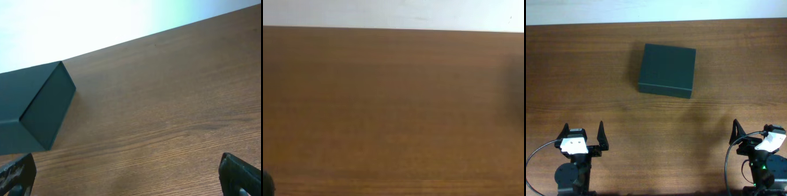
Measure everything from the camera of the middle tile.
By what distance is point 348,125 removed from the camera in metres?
0.377

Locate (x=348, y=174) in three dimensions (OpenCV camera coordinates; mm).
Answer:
(-46, 80, 314)

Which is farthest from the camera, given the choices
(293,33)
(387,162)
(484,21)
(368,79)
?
(293,33)

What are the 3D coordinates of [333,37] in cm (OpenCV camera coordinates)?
(-12.0, -12.4, 60.3)

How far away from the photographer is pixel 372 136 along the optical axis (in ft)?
1.174

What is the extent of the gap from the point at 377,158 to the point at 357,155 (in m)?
0.025

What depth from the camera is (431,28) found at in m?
0.613

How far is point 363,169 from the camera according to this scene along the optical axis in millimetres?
318

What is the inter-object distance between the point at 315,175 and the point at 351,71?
8.27 inches

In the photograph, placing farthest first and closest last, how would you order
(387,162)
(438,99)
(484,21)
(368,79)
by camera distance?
(484,21)
(368,79)
(438,99)
(387,162)

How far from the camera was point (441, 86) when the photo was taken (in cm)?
43.1

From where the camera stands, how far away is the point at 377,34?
60.9cm

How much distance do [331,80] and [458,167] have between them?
0.253 meters

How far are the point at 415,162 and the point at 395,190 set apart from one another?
3.9cm

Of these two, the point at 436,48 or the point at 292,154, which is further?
the point at 436,48

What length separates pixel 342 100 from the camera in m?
0.423

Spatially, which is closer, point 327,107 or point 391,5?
point 327,107

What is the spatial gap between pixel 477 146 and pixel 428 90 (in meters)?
0.129

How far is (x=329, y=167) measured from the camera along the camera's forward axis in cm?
32.4

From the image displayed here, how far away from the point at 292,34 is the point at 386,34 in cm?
19.8

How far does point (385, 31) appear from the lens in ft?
2.020

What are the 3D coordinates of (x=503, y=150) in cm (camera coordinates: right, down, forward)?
(12.7, 6.1, 31.9)
